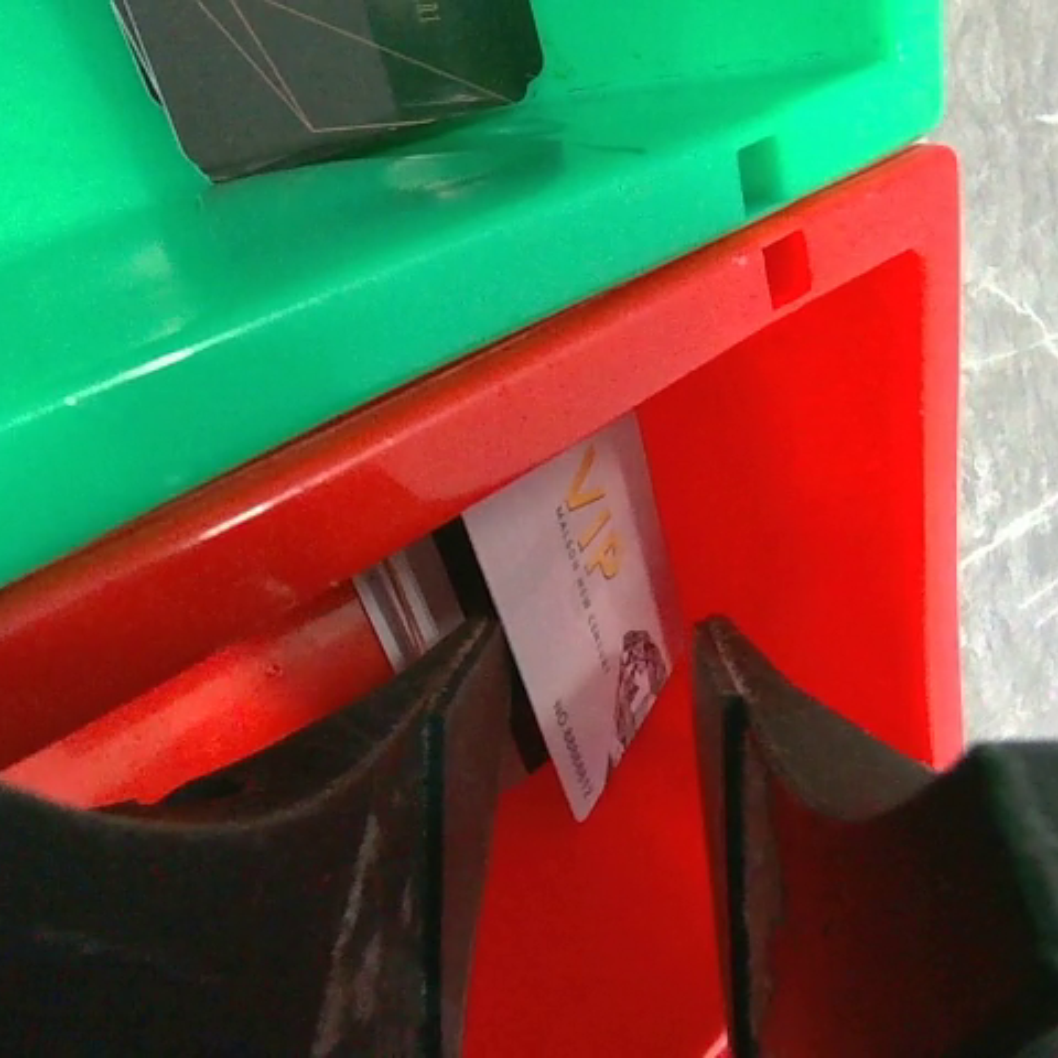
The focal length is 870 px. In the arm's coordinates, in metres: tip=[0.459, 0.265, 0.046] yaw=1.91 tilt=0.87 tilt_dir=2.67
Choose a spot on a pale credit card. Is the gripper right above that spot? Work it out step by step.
Pale credit card: at (569, 552)
Going straight down, the gripper lands at: (562, 593)
Error right in the image: about 0.003 m
Error up in the image: about 0.008 m
Image right, in the arm's axes = (cos(yaw), sin(yaw)) = (cos(1.91), sin(1.91)) = (-0.333, 0.943)
Image up, in the arm's axes = (-sin(yaw), cos(yaw)) = (-0.943, -0.333)
Move = error right * image right + error up * image up = 0.003 * (-0.333, 0.943) + 0.008 * (-0.943, -0.333) = (-0.009, 0.000) m
New position = tip + move = (0.459, 0.265) + (-0.009, 0.000) = (0.450, 0.265) m
Length of the move = sqrt((-0.009)^2 + 0.000^2) = 0.009 m
Lined up (within 0.02 m)? 0.009 < 0.02, so yes
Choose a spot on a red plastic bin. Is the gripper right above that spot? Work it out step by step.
Red plastic bin: at (781, 362)
Going straight down, the gripper lands at: (562, 593)
Error right in the image: about 0.020 m
Error up in the image: about 0.045 m
Image right, in the arm's axes = (cos(yaw), sin(yaw)) = (cos(1.91), sin(1.91)) = (-0.333, 0.943)
Image up, in the arm's axes = (-sin(yaw), cos(yaw)) = (-0.943, -0.333)
Move = error right * image right + error up * image up = 0.020 * (-0.333, 0.943) + 0.045 * (-0.943, -0.333) = (-0.049, 0.004) m
New position = tip + move = (0.459, 0.265) + (-0.049, 0.004) = (0.410, 0.269) m
Length of the move = sqrt((-0.049)^2 + 0.004^2) = 0.049 m
Lined up (within 0.02 m)? 0.049 >= 0.02, so no
